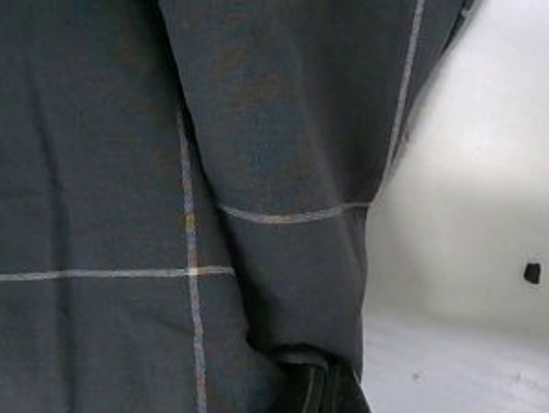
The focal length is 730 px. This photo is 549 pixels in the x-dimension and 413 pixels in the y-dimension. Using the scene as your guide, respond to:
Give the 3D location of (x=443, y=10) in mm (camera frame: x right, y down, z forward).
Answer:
(34, -39, 147)

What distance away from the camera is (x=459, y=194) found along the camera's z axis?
0.165m

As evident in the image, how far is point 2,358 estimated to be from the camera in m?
0.166

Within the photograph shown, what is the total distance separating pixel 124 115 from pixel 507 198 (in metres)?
0.085

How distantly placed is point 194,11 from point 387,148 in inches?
1.94

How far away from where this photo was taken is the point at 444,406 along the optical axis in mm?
178

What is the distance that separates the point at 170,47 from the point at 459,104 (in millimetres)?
63

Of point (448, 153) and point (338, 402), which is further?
point (448, 153)

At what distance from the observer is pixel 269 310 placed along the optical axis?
146 millimetres

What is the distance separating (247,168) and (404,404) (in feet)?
0.265

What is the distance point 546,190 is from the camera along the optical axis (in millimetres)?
159

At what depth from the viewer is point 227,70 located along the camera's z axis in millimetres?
138

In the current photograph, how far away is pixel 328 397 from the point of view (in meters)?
0.119

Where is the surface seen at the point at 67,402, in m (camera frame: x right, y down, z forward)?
(-0.046, 0.044, 0.162)

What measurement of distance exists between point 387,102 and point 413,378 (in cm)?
7.2

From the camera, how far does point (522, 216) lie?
162 mm

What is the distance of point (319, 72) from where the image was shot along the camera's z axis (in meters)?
0.143

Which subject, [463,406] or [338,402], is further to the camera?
[463,406]

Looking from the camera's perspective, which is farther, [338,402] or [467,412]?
[467,412]

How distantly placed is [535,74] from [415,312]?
62mm

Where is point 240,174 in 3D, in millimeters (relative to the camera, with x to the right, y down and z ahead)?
(-6, -6, 141)
